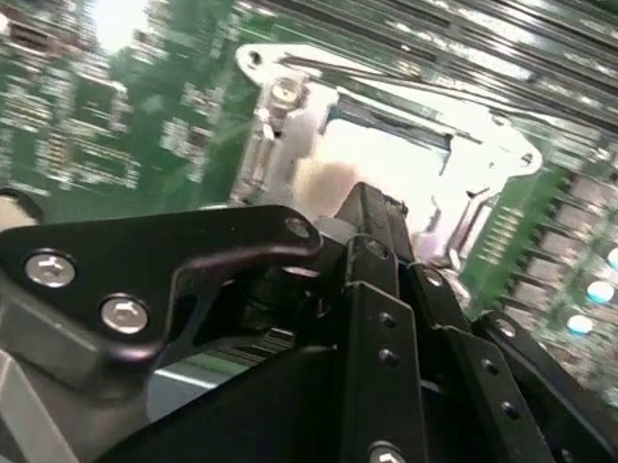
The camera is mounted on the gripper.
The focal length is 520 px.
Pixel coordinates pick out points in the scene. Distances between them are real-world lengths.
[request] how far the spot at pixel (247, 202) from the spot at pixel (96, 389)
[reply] Around 111 mm.
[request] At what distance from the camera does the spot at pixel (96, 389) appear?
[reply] Around 70 mm.
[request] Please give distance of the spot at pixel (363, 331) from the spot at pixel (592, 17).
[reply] Around 129 mm.
